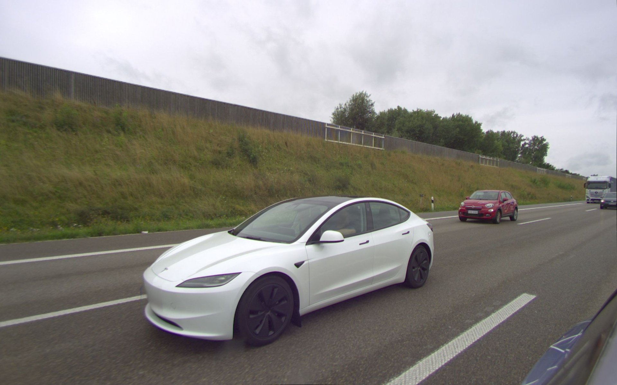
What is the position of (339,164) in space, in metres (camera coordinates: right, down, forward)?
(3.20, -2.16, 29.15)

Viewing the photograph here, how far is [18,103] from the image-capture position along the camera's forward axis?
16.3 meters

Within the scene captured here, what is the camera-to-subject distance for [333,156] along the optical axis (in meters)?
30.2

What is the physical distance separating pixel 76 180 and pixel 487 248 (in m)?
16.0

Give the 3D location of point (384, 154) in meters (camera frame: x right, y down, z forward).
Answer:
(9.17, -3.77, 36.54)

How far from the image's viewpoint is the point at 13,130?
15341mm

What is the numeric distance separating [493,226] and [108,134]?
20.1 m

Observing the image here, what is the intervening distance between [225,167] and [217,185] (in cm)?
274

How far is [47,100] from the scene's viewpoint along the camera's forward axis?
17.9 meters

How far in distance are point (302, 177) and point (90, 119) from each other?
44.5 feet

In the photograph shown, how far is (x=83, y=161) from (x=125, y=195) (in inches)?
129

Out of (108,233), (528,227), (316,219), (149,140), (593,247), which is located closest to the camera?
(316,219)

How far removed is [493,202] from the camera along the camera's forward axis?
1530 cm

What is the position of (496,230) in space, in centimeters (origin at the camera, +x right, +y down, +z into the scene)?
(733, 154, 1213)

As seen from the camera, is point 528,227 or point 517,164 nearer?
point 528,227

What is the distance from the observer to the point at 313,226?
18.0 feet

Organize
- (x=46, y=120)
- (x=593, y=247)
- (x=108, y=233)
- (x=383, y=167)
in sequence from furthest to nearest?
(x=383, y=167), (x=46, y=120), (x=108, y=233), (x=593, y=247)

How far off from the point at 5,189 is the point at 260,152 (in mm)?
15029

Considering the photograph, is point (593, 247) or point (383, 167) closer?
point (593, 247)

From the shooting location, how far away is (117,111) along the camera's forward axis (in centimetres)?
1890

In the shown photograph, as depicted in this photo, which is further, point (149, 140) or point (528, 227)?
point (149, 140)

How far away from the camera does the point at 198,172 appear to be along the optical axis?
61.4 feet

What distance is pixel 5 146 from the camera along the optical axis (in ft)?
47.3
